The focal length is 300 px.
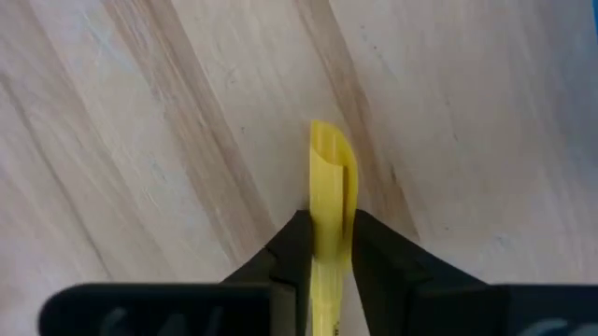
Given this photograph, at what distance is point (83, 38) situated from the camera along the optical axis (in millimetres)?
93

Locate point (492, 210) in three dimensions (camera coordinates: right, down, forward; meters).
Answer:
(0.065, 0.014, 0.101)

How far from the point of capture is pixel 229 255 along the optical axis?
0.11m

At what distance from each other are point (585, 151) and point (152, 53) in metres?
0.14

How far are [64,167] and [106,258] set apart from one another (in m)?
0.04

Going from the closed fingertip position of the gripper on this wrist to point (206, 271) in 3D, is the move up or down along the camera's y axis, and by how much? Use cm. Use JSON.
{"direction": "down", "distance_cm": 2.0}

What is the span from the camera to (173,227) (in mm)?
109

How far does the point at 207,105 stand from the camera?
0.10m

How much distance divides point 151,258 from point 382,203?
87mm

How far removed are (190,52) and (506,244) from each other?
0.12 meters

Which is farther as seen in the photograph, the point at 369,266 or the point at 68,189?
the point at 68,189

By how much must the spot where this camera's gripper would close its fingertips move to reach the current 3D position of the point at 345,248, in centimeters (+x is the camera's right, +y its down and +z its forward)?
(0.4, 0.8, -1.1)

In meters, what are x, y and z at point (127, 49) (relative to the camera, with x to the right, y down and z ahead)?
(-0.054, -0.037, 0.094)

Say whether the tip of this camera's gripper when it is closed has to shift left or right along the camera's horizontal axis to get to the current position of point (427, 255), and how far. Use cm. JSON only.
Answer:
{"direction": "right", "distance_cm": 1.9}

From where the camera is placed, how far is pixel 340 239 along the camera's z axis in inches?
3.80

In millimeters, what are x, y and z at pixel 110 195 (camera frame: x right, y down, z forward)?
(-68, 10, 107)

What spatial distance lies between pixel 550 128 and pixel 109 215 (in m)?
0.15

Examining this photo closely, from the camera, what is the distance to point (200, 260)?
113 millimetres

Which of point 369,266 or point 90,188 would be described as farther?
point 90,188

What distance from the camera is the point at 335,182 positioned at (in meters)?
0.09

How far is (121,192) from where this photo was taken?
0.349 feet

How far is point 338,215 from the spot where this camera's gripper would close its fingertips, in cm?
1.5

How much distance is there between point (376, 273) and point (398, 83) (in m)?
0.06

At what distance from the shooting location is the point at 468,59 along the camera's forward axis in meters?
0.09
